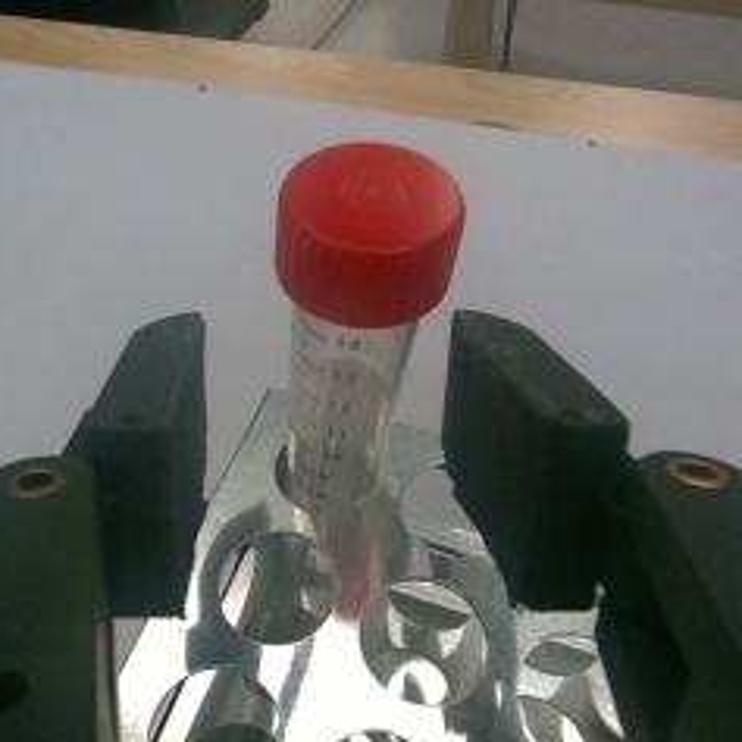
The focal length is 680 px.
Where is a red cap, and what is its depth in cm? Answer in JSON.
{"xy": [374, 211], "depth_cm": 7.3}
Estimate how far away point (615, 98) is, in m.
0.383
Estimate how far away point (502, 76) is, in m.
0.407
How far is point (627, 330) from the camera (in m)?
0.239
